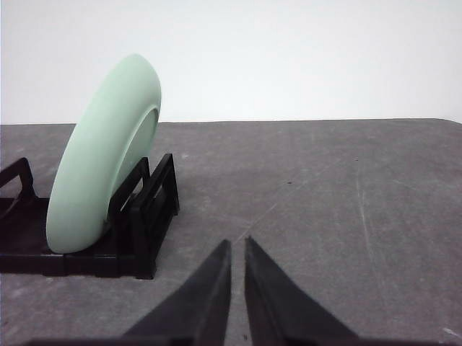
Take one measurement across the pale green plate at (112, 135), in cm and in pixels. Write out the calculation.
True size ≈ 17.6 cm
Edge pixels: (50, 248), (152, 67)
Apparent size = √((152 - 50)² + (248 - 67)²) = 208 px
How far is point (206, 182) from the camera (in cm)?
48.0
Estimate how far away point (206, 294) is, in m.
0.08
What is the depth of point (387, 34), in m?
0.66
